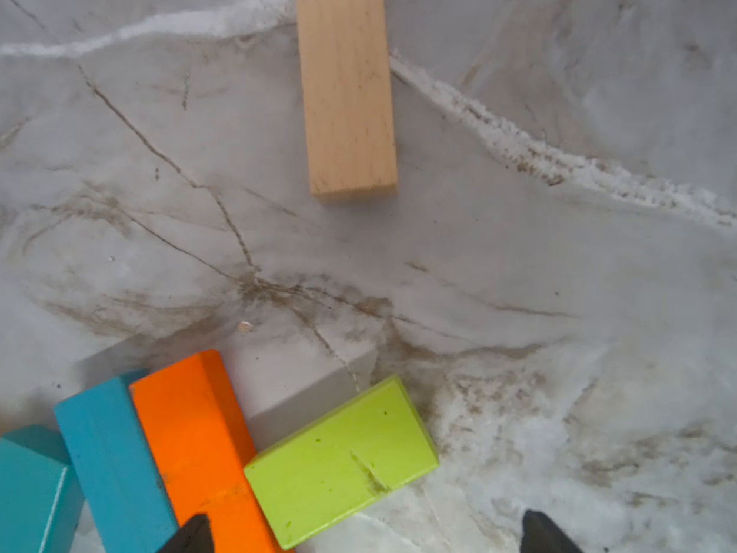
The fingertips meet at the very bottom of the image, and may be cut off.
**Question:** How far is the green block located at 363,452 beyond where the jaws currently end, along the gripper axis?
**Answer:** 35 mm

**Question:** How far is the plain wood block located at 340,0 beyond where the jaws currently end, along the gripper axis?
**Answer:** 95 mm

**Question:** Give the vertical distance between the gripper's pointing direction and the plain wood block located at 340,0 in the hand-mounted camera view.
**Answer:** 114 mm up

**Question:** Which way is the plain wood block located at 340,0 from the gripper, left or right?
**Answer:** left

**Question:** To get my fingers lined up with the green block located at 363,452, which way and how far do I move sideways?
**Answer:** 3 mm to the left

